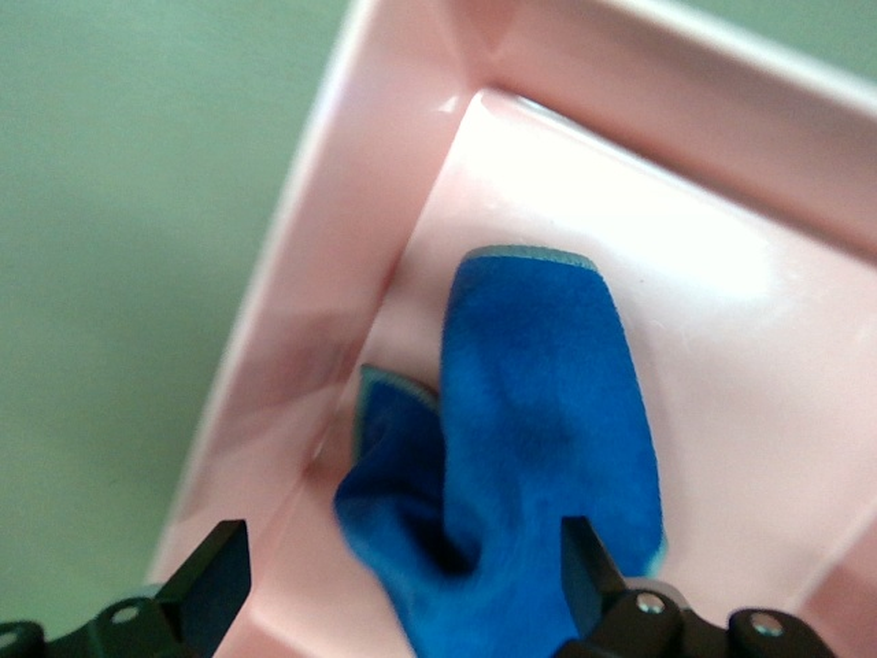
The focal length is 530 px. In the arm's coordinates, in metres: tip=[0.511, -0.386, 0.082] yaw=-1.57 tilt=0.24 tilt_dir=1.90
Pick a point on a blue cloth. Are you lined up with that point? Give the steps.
Blue cloth: pixel (461, 487)
Going straight down, the gripper lands at: (446, 447)
Error right in the image ≈ 0.012 m
Error up in the image ≈ -0.001 m
Image right, in the arm's axes = (cos(yaw), sin(yaw)) = (cos(-1.57), sin(-1.57)) = (0.001, -1.000)
Image up, in the arm's axes = (-sin(yaw), cos(yaw)) = (1.000, 0.001)
Move = error right * image right + error up * image up = 0.012 * (0.001, -1.000) + (-0.001) * (1.000, 0.001) = (-0.001, -0.012) m
Target = tip + move = (0.511, -0.386) + (-0.001, -0.012) = (0.510, -0.398) m
Length of the move = sqrt((-0.001)^2 + (-0.012)^2) = 0.012 m
Lined up (within 0.02 m)? 0.012 < 0.02, so yes
